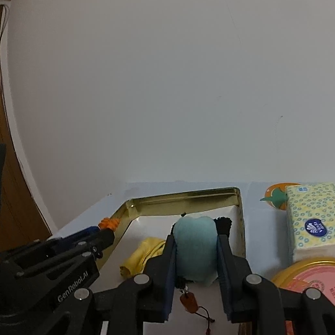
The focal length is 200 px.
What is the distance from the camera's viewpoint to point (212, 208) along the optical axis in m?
0.297

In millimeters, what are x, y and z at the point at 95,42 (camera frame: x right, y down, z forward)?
(-202, -335, 431)

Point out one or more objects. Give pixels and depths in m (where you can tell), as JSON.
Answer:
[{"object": "pink lid", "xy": [332, 294], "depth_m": 0.077}, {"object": "teal plush", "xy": [194, 245], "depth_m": 0.107}, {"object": "yellow-patterned tissue pack", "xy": [326, 226], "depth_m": 0.139}, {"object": "yellow cloth", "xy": [141, 257]}]

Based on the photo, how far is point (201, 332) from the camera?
0.125m

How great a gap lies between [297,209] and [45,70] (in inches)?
33.06

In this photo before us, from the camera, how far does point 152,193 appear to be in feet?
1.505

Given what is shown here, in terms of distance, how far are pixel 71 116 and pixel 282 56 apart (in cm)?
61.6

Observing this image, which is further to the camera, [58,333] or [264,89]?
[264,89]

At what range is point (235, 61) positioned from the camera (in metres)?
0.303

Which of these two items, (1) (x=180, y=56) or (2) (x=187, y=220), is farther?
(1) (x=180, y=56)

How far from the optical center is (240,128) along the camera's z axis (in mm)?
352

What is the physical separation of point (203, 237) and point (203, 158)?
1.066 ft

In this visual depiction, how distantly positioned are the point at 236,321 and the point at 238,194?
0.734ft

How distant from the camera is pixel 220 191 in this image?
0.285m

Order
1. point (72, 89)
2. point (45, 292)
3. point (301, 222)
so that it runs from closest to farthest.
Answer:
1. point (45, 292)
2. point (301, 222)
3. point (72, 89)

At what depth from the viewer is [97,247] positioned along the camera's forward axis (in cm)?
14.9

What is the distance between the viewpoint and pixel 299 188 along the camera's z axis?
0.215 m

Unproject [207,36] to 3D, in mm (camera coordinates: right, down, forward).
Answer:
(64, -246, 306)
